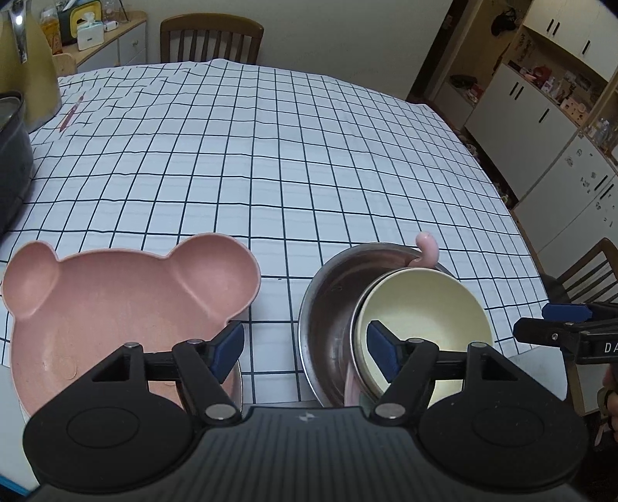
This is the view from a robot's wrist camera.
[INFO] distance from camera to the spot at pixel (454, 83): 235 cm
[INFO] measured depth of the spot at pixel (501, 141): 184 cm
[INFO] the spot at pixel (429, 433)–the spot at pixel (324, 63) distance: 140 cm
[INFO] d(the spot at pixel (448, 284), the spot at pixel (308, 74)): 62 cm
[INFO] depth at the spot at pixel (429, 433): 5 cm
